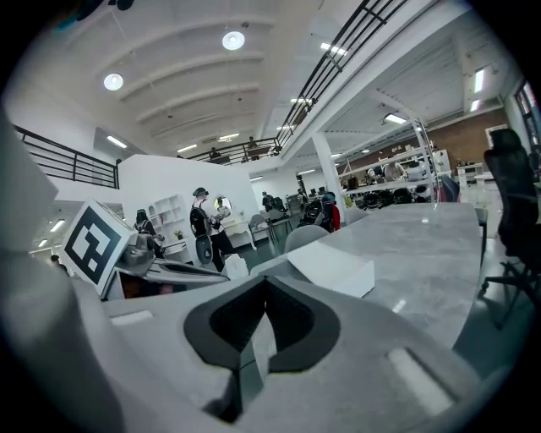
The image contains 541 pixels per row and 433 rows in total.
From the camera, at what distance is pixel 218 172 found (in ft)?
10.364

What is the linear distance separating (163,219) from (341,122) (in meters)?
5.340

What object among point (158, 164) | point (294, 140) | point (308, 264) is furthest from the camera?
point (294, 140)

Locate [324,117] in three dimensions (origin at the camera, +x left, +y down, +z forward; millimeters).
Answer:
(-1216, -2094, 2279)

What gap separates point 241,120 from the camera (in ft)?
16.225

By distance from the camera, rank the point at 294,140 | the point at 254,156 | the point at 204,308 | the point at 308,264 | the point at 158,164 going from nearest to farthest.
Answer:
the point at 204,308 → the point at 308,264 → the point at 158,164 → the point at 294,140 → the point at 254,156

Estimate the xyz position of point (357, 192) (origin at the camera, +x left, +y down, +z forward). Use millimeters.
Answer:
(-1839, -442, 2325)

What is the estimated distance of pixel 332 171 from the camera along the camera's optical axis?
2.704m

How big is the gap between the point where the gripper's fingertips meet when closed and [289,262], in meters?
0.360

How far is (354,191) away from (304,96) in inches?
111.40

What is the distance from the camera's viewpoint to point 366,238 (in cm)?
48.6

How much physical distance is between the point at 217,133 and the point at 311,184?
482.9 centimetres

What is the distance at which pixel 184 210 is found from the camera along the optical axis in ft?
9.549

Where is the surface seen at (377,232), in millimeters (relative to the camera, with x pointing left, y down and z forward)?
(-511, 91, 490)

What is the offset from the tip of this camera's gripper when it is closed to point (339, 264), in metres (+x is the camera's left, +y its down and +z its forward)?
(-0.189, 0.077, 0.185)

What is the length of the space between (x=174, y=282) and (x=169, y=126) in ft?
22.550

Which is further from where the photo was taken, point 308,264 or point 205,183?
point 205,183

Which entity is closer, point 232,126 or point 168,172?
point 168,172

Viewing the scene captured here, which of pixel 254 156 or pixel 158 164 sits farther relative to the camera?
pixel 254 156

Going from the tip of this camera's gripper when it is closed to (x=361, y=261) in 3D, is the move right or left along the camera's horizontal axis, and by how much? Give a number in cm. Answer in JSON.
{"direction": "right", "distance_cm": 23.2}

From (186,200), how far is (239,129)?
14.209 feet

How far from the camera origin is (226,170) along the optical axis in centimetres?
322.5

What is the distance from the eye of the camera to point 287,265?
1.428ft

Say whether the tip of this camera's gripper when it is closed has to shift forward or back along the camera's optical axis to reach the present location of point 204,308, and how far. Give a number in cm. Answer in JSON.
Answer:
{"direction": "back", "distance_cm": 5.1}

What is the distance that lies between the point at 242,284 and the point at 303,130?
3905 millimetres

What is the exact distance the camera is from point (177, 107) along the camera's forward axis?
11.097 feet

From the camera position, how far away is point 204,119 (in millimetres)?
4432
